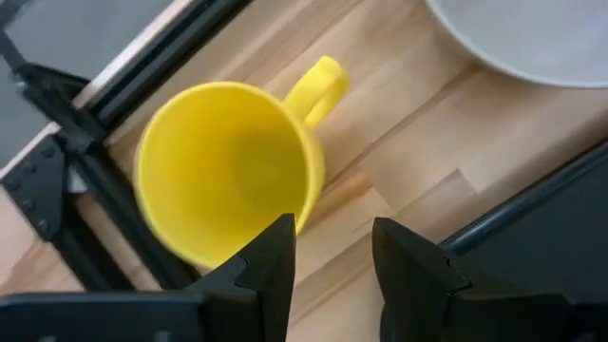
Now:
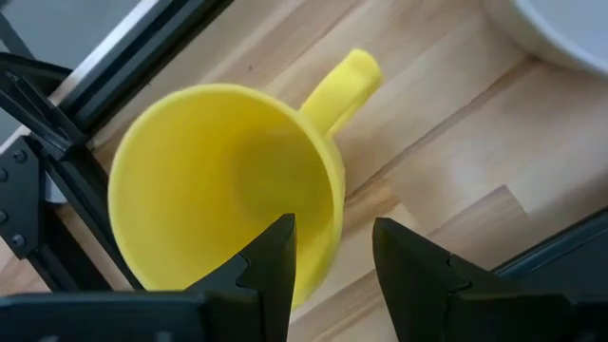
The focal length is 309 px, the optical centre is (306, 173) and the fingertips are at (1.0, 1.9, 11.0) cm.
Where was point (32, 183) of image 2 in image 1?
[57, 176]
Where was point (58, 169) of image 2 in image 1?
[81, 162]
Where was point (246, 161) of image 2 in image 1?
[244, 150]
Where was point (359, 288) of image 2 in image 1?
[339, 262]
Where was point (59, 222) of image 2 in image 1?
[78, 211]
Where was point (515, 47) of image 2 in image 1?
[460, 57]
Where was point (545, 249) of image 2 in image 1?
[489, 218]
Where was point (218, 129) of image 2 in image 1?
[222, 120]
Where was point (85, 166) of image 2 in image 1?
[103, 160]
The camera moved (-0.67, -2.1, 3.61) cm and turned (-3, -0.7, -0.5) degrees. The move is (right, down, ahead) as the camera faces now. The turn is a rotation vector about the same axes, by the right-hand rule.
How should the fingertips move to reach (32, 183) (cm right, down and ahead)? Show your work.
Match in image 1: (57, 176)
Lens distortion: small
With the camera's turn undone = (57, 176) rotated by (3, 0.7, 0.5) degrees = (63, 158)
Parallax in x = 63 − 32 = 31 px
Pixels from centre = 63 − 306 = -243 px
Depth = (focal length × move right − pixels from centre × move ahead) ÷ parallax = (309 × (-0.67) − (-243) × 3.61) ÷ 31 = (-207.03 − (-877.23)) ÷ 31 = 670.2 ÷ 31 = 21.6 cm
Right of the camera ≈ -19.5 cm
Down from the camera ≈ 0.8 cm
From the fingertips = (right, down, depth) − fingertips = (-19.5, 0.8, 21.6) − (1.0, 1.9, 11.0) = (-20.5, -1.1, 10.6) cm
Would closing now pinch that exact spot? no
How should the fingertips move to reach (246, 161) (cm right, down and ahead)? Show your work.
Match in image 1: (244, 150)
Lens distortion: small
With the camera's turn undone = (244, 150) rotated by (3, 0.7, 0.5) degrees = (248, 133)
Parallax in y = 133 − 161 = -28 px
Pixels from centre = 133 − 173 = -40 px
Depth = (focal length × move down − pixels from centre × move ahead) ÷ parallax = (309 × (-2.1) − (-40) × 3.61) ÷ (-28) = (-648.9 − (-144.4)) ÷ (-28) = -504.5 ÷ (-28) = 18.0 cm
Right of the camera = (x − centre x) × depth ÷ focal length = (246 − 306) × 18.0 ÷ 309 = -3.5 cm
Down from the camera = (y − centre y) × depth ÷ focal length = (161 − 173) × 18.0 ÷ 309 = -0.7 cm
From the fingertips = (right, down, depth) − fingertips = (-3.5, -0.7, 18.0) − (1.0, 1.9, 11.0) = (-4.5, -2.6, 7.0) cm
Would closing now pinch that exact spot? no
